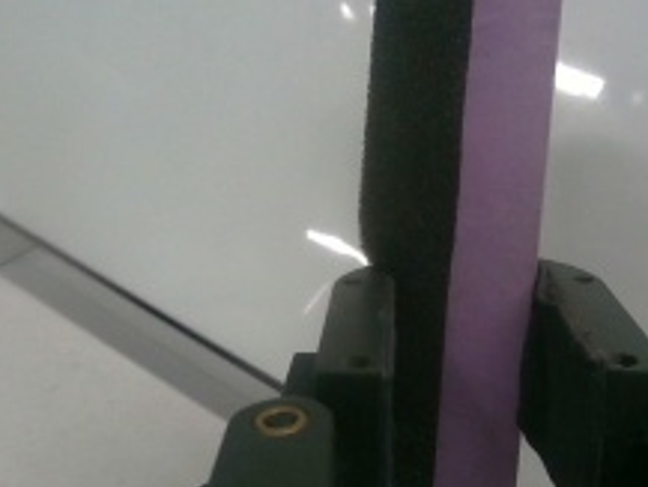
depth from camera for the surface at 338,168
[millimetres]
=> 212 mm
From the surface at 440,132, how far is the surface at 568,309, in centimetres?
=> 3 cm
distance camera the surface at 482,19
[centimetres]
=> 9 cm
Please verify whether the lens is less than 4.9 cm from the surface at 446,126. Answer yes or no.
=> no
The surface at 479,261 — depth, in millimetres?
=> 94 mm
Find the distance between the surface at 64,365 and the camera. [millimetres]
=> 254 mm
